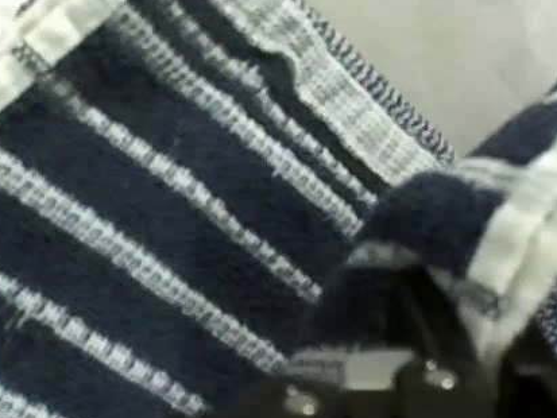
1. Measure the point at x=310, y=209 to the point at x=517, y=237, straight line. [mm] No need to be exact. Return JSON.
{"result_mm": 96}
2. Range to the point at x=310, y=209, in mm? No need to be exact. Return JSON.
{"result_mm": 242}
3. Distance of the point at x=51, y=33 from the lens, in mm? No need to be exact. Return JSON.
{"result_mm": 195}
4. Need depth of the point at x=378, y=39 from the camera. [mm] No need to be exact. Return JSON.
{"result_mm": 265}
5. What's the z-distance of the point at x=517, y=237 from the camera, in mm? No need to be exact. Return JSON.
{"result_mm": 150}
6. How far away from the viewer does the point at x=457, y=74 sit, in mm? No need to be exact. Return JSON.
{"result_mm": 283}
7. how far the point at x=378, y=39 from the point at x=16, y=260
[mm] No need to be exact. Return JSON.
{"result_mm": 116}
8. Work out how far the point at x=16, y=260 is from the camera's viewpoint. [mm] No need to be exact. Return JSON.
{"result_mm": 203}
